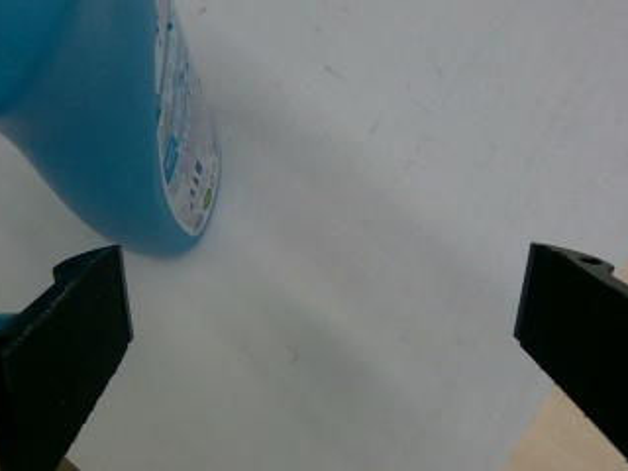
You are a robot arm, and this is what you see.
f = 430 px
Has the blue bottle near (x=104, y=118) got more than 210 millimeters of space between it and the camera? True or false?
False.
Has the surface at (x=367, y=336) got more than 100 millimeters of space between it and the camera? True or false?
True.
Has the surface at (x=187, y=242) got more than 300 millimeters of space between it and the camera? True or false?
False.
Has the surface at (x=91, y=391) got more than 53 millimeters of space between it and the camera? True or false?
True.
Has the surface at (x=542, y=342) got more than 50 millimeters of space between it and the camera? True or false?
True.
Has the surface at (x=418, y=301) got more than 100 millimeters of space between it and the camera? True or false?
True.
